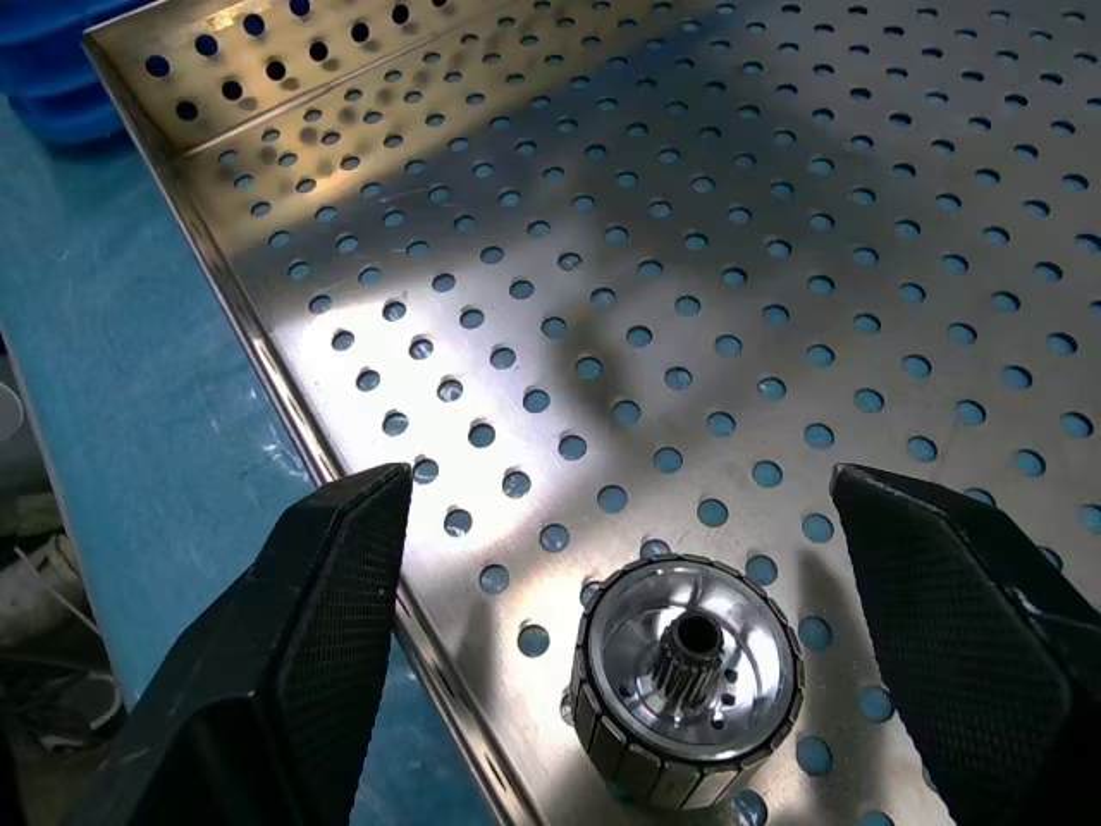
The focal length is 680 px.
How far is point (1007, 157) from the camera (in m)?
0.179
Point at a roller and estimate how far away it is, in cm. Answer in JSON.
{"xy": [688, 682], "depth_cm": 9.5}
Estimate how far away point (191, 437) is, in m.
0.157
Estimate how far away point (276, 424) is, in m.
0.155
